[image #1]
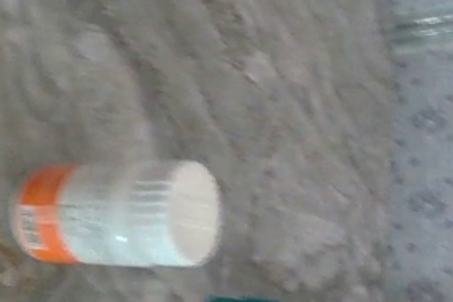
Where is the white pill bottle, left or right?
left

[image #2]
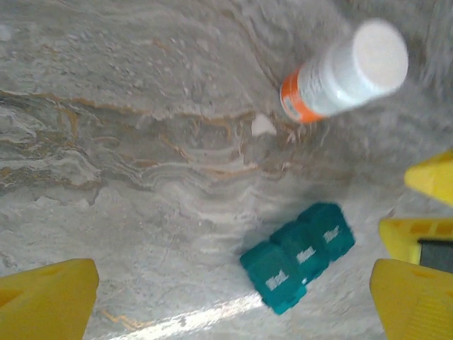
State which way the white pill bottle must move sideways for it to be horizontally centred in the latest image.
left

